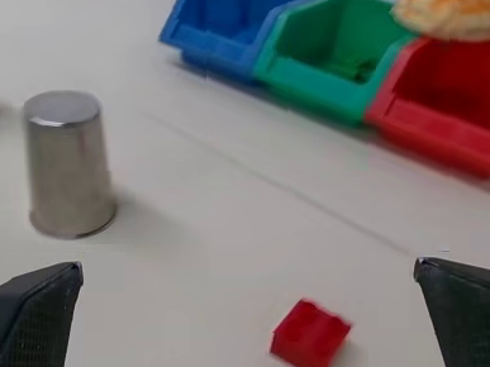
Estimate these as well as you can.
The block at 310,337 is at a depth of 25cm.
The width across the block at 310,337 works out to 3cm.
